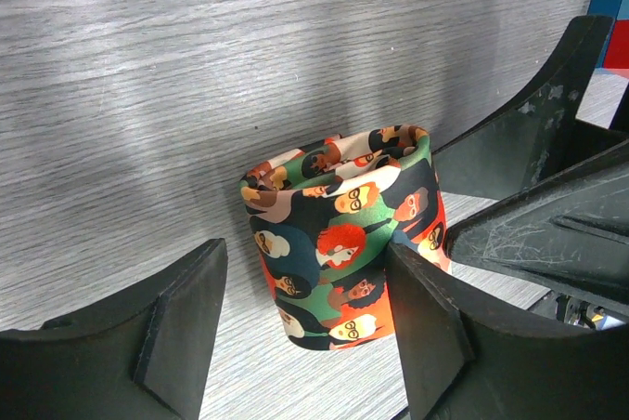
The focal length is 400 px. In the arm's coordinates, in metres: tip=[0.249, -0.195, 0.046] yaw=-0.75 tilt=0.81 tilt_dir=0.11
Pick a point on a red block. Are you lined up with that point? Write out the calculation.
Red block: at (621, 59)
Spot straight below the gripper: (302, 247)
Error right in the image ≈ 0.264 m
Error up in the image ≈ 0.074 m
Image right, in the arm's axes = (cos(yaw), sin(yaw)) = (cos(-0.75), sin(-0.75)) = (0.732, -0.682)
Image up, in the arm's axes = (-sin(yaw), cos(yaw)) = (0.682, 0.732)
Move = error right × image right + error up × image up = 0.264 × (0.732, -0.682) + 0.074 × (0.682, 0.732) = (0.244, -0.126) m
New position = tip + move = (0.249, -0.195) + (0.244, -0.126) = (0.493, -0.321) m
Length of the move = √(0.244² + (-0.126)²) = 0.275 m
Lined up (within 0.02 m)? 0.275 ≥ 0.02, so no
